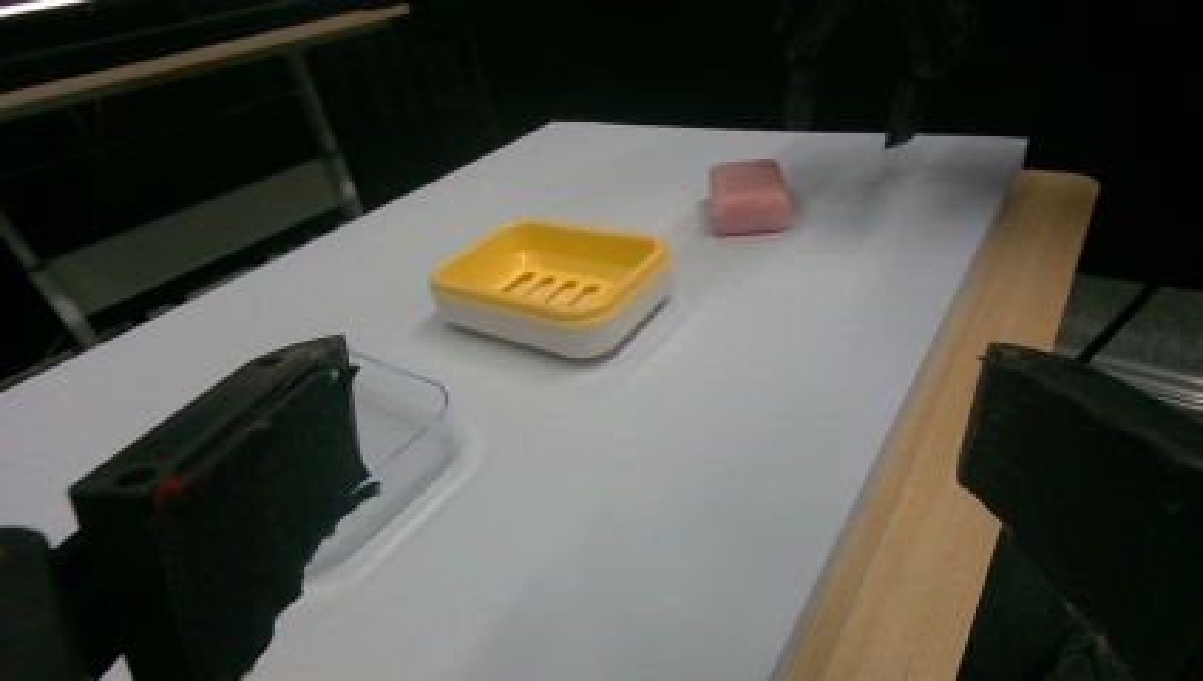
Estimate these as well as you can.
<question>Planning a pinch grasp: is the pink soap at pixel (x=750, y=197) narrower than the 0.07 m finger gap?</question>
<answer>Yes</answer>
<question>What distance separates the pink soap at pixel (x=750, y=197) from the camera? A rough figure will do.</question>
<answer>I'd estimate 42 cm.</answer>
